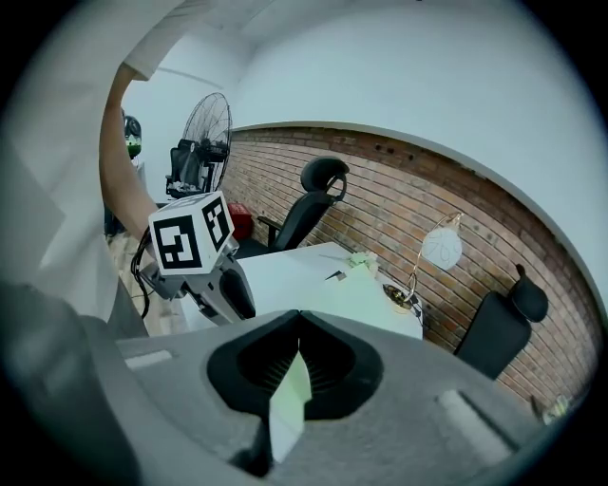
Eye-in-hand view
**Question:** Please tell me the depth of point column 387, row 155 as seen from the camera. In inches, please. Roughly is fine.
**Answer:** approx. 26 in

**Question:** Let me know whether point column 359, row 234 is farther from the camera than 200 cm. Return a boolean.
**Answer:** false

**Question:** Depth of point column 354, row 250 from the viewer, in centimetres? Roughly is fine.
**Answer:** approx. 83 cm

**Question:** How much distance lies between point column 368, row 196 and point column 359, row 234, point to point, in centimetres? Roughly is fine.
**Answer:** approx. 23 cm

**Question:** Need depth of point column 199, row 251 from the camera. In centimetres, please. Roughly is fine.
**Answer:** approx. 11 cm

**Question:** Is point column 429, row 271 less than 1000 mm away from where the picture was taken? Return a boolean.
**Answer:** true

